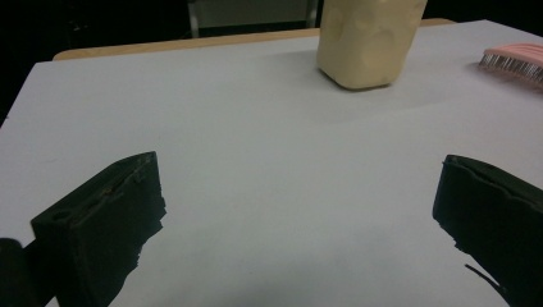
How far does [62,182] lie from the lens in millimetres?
198

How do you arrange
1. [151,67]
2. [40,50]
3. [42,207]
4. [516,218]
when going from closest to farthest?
1. [516,218]
2. [42,207]
3. [151,67]
4. [40,50]

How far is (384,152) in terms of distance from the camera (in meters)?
0.238

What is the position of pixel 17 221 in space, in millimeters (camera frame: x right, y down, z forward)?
(-158, 42, 172)

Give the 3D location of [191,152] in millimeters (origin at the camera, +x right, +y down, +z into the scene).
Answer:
(-66, -1, 228)

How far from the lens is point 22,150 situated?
0.221m

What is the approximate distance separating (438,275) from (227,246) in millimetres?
123

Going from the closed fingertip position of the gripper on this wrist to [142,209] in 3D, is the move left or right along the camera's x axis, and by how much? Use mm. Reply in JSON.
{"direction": "left", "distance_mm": 46}

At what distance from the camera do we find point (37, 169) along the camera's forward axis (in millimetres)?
206

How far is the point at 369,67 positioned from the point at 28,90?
363 mm

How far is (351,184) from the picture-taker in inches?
8.20

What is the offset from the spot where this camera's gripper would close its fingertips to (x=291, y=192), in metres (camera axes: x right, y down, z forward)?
(0.005, 0.020, 0.087)

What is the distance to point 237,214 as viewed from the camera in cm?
18.4

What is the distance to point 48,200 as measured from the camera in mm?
185

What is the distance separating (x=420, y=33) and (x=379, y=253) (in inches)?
18.74

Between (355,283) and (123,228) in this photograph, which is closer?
(123,228)

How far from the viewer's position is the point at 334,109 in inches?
11.31

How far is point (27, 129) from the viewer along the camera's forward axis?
24.1 cm

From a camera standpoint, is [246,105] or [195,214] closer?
[195,214]

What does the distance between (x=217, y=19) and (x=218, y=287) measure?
1.758 metres

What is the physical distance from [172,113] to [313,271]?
0.643 feet

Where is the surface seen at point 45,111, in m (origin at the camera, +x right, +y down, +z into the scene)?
(-0.216, -0.040, 0.263)

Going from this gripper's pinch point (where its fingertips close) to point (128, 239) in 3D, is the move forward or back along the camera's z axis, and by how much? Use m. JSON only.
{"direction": "back", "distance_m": 0.042}

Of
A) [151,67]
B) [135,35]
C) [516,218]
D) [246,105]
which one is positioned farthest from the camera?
[135,35]

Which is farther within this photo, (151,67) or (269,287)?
(151,67)

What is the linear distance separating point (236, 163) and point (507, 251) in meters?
0.176

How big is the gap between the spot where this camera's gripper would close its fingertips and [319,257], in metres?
0.075
